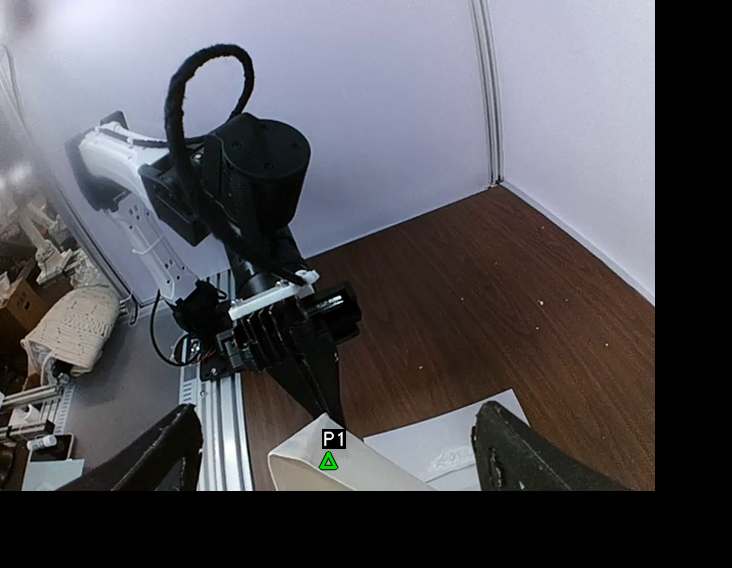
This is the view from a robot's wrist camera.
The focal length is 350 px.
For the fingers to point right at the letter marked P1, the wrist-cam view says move down.
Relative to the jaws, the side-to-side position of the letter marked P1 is 0.4 centimetres left.
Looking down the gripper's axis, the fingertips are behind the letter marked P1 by 2.6 centimetres.
